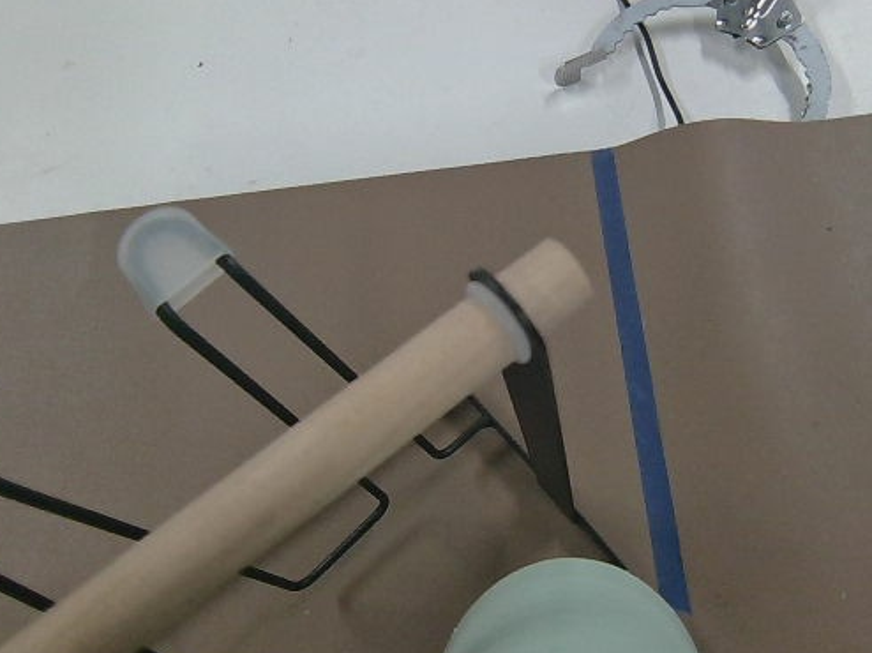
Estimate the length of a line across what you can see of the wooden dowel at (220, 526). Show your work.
Real span ~ 1.3 cm
Opposite edges: (198, 497), (250, 564)
Span in the image = sqrt((250 - 198)**2 + (564 - 497)**2) = 85 px
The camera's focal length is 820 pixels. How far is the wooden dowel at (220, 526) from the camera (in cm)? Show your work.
Depth = focal length * real span / span in the image = 820 * 1.3 / 85 = 12.5 cm
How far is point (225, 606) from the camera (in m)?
0.301
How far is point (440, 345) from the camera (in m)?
0.136
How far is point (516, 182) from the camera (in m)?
0.363
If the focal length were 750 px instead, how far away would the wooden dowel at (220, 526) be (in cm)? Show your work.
Depth = focal length * real span / span in the image = 750 * 1.3 / 85 = 11.5 cm
